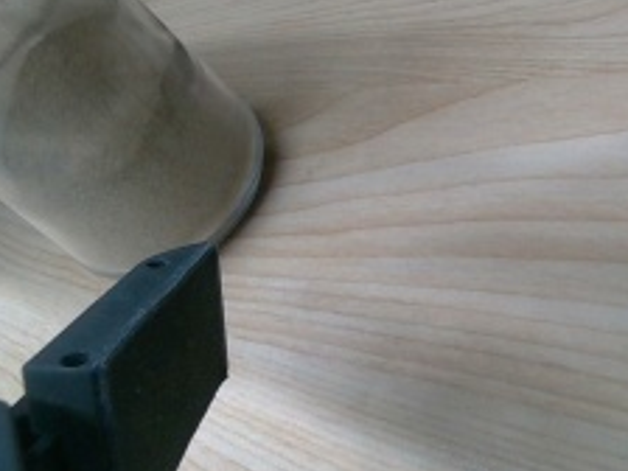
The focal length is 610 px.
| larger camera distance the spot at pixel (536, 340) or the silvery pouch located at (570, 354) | Not in the image. |
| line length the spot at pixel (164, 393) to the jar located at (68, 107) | 0.117 meters. |
